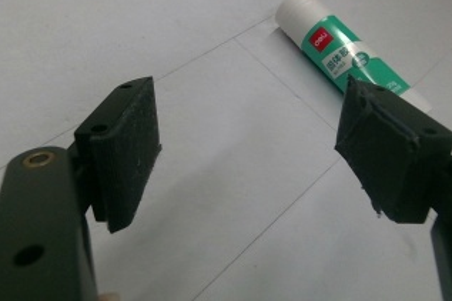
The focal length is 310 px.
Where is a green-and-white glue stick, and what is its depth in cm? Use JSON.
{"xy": [344, 57], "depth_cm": 15.8}
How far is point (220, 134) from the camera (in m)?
0.151
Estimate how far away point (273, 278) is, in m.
0.121
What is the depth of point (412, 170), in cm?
7.6
